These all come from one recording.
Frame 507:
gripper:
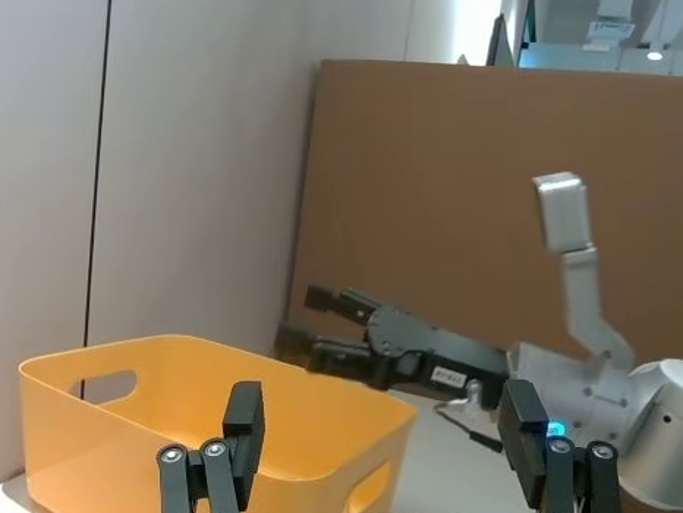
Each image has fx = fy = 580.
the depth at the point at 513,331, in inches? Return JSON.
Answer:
{"estimate_in": 33.8}
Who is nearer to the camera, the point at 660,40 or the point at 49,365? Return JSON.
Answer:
{"estimate": "point at 49,365"}
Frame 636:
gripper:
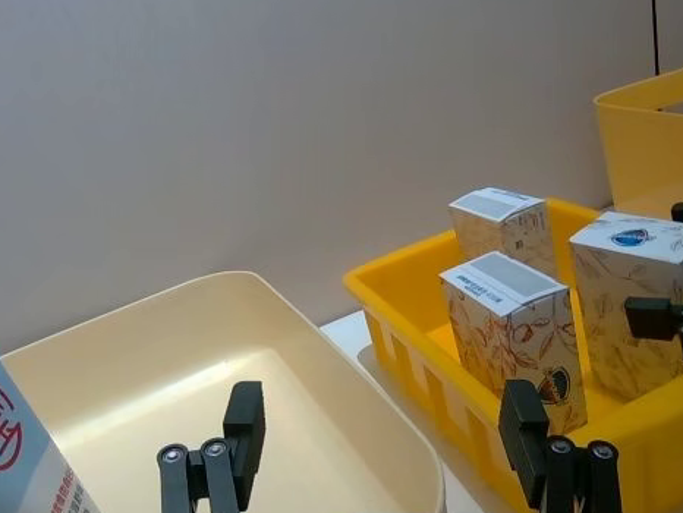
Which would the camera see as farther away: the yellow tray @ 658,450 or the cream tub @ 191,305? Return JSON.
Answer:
{"estimate": "cream tub"}
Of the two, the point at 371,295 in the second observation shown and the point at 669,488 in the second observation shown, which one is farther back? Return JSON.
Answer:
{"estimate": "point at 371,295 in the second observation shown"}
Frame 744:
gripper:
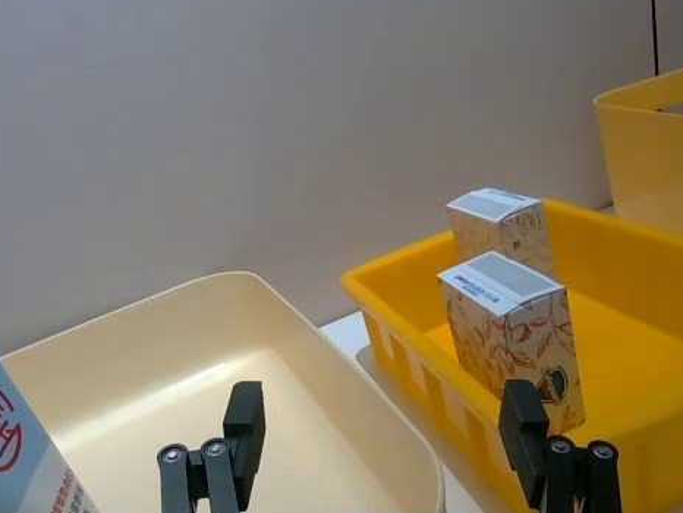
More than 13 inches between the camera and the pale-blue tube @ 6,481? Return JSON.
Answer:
{"estimate": false}
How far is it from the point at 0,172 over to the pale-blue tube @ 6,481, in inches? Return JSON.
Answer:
{"estimate_in": 10.9}
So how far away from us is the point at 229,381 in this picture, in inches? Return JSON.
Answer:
{"estimate_in": 18.0}
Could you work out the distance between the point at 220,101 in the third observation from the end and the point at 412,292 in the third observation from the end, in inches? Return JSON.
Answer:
{"estimate_in": 16.0}
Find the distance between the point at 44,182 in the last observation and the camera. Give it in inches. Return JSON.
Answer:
{"estimate_in": 16.4}
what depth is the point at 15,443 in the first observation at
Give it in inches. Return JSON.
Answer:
{"estimate_in": 20.4}
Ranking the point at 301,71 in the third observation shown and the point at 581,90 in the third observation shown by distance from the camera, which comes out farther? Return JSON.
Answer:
{"estimate": "point at 581,90 in the third observation shown"}
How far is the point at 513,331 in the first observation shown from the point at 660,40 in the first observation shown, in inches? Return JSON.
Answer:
{"estimate_in": 148.6}
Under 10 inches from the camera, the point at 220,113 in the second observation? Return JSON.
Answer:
{"estimate": false}
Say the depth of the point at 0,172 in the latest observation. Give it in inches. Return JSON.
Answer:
{"estimate_in": 16.0}
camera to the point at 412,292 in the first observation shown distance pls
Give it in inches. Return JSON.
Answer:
{"estimate_in": 36.2}
